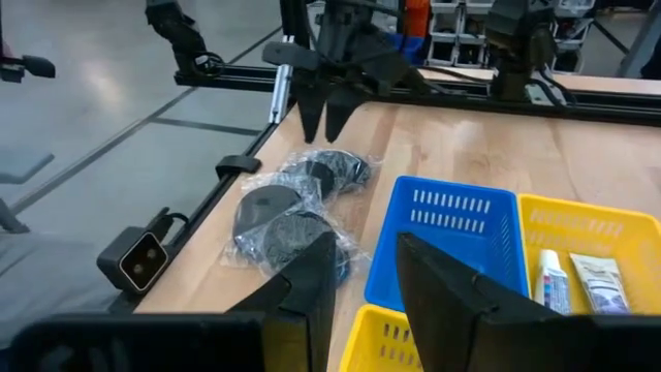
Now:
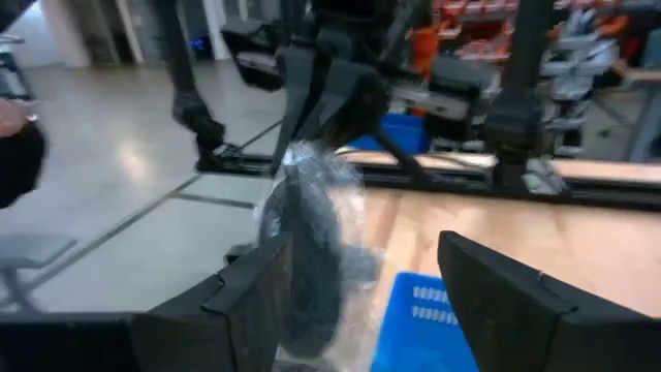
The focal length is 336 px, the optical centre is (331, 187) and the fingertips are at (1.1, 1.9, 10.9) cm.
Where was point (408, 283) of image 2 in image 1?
[407, 187]
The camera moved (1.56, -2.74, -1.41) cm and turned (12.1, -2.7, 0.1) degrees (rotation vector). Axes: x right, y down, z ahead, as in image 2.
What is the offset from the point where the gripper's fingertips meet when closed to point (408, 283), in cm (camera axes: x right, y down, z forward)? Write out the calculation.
In image 1: (407, 187)
Lens distortion: small
Without the rotation = (407, 187) rotated by (-12.1, 2.7, -0.1) degrees = (426, 259)
Parallax in y = 259 - 283 = -24 px
Pixels from centre = 259 - 187 = 72 px
Depth = (focal length * move down - pixels from centre * move ahead) / parallax = (336 * (-2.74) - 72 * (-1.41)) / (-24) = (-920.64 - (-101.52)) / (-24) = -819.12 / (-24) = 34.1 cm
Right of the camera = (x - centre x) * depth / focal length = (408 - 331) * 34.1 / 336 = 7.8 cm
Down from the camera = (y - centre y) * depth / focal length = (283 - 187) * 34.1 / 336 = 9.7 cm
Offset = (right, down, depth) - fingertips = (7.8, 9.7, 34.1) - (1.1, 1.9, 10.9) = (6.7, 7.8, 23.2) cm
Between the fingers? no
